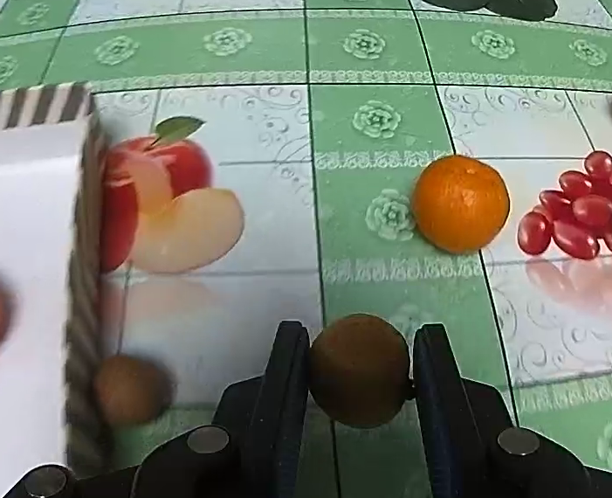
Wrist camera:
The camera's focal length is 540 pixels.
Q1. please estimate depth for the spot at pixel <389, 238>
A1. Roughly 19.4 cm.

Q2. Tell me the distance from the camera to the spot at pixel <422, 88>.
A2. Roughly 23.7 cm.

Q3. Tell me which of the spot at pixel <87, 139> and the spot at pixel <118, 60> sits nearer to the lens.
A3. The spot at pixel <87, 139>.

